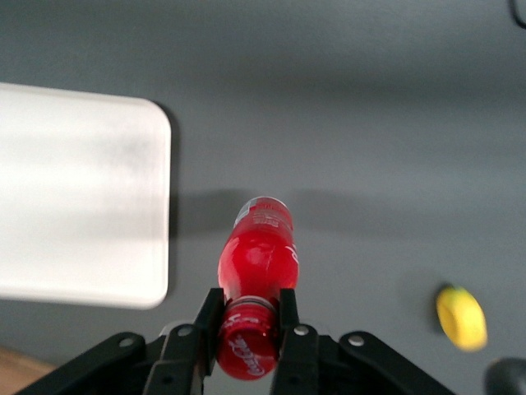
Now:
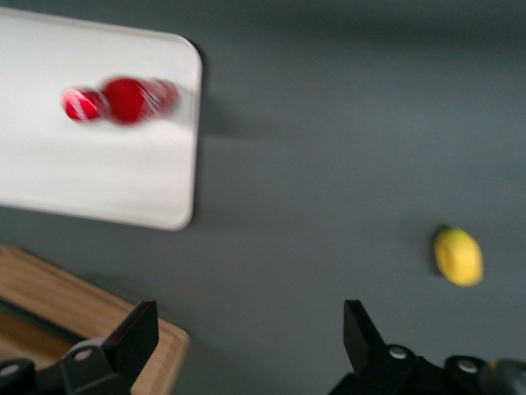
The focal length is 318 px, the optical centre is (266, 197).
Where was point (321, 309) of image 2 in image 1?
hidden
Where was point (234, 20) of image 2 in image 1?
[206, 81]
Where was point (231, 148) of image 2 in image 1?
[210, 217]
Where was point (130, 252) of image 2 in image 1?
[101, 332]
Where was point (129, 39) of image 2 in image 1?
[87, 104]
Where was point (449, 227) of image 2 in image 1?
[451, 285]
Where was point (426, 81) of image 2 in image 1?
[420, 138]
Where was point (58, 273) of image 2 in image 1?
[16, 363]
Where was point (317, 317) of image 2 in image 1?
hidden
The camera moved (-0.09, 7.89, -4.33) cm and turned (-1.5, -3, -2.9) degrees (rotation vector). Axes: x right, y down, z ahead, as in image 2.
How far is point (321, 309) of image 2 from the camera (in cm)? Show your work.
Same point in image 1: hidden, so can't triangulate
Depth ≈ 51.9 cm
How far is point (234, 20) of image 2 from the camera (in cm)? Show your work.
Same point in image 1: (206, 81)
Lens distortion: small
Without the rotation = (206, 81) rotated by (1.5, 3, 2.9) degrees = (229, 70)
Disparity in y = 70 − 20 = 50 px
Pixels from centre = 70 − 197 = -127 px
Depth = (focal length × move down − pixels from centre × move ahead) ÷ disparity = (318 × 7.89 − (-127) × (-4.33)) ÷ 50 = (2509.02 − 549.91) ÷ 50 = 1959.11 ÷ 50 = 39.2 cm
